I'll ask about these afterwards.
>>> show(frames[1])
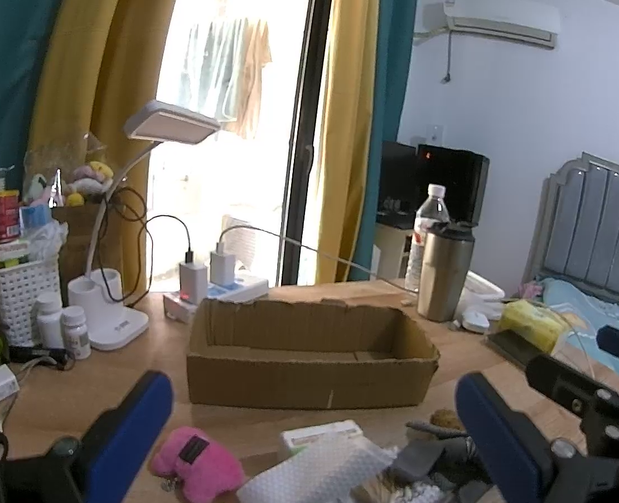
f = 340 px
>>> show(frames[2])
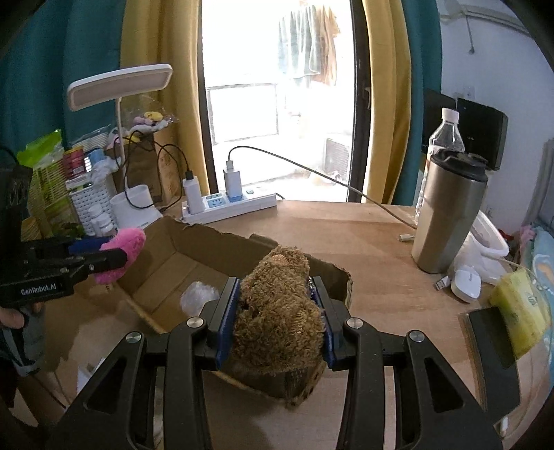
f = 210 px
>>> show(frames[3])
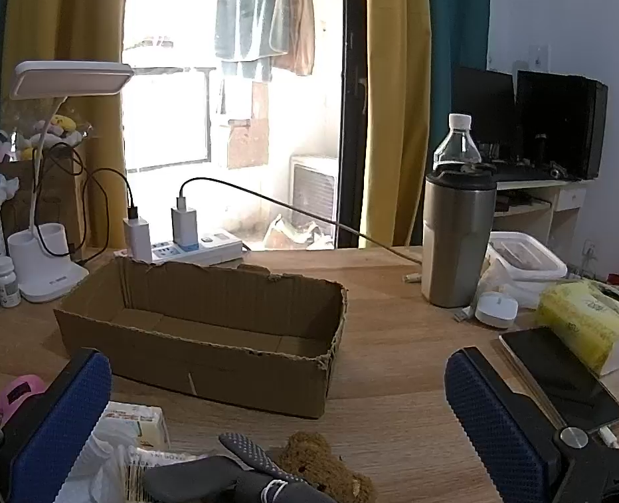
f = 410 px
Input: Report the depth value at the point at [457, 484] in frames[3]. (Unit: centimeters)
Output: 25.1 cm
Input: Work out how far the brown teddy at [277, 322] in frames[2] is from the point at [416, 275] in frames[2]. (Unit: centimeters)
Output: 26.6 cm
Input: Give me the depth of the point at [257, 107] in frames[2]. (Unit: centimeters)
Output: 164.7 cm
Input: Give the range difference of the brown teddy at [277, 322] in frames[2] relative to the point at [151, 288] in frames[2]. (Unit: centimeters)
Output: -17.1 cm
